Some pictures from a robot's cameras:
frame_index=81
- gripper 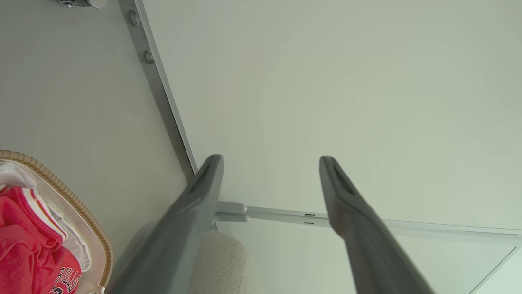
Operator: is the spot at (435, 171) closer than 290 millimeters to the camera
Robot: No
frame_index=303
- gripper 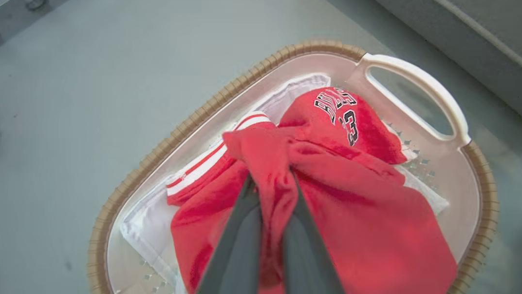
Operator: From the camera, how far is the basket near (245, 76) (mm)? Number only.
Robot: 213
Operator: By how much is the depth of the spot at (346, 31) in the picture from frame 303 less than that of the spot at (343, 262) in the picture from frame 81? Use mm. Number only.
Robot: 592
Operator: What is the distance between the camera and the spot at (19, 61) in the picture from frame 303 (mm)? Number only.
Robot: 387
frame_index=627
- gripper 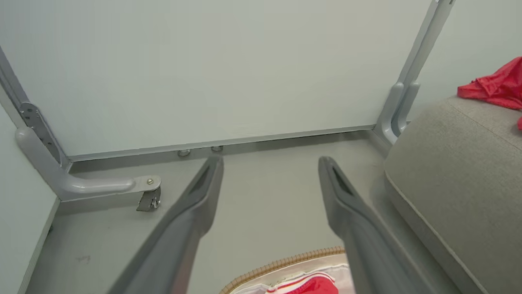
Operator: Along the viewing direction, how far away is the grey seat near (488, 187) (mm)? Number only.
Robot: 371
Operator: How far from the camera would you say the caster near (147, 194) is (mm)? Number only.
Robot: 567
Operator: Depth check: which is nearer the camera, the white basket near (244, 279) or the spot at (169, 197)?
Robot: white basket near (244, 279)
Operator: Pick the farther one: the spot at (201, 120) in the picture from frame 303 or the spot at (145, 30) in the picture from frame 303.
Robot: spot at (145, 30) in the picture from frame 303
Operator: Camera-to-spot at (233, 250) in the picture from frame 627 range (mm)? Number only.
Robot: 535
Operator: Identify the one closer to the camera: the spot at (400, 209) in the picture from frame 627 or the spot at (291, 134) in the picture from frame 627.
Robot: spot at (400, 209) in the picture from frame 627
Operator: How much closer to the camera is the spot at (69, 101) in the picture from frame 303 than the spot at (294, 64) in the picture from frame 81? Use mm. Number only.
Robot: 195
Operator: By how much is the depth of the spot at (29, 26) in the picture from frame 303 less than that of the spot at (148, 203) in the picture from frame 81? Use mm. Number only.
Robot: 320
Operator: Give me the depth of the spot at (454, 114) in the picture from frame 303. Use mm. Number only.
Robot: 205
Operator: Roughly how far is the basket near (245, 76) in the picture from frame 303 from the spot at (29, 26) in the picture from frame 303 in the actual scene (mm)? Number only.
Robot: 471
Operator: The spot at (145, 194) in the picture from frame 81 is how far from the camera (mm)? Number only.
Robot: 715
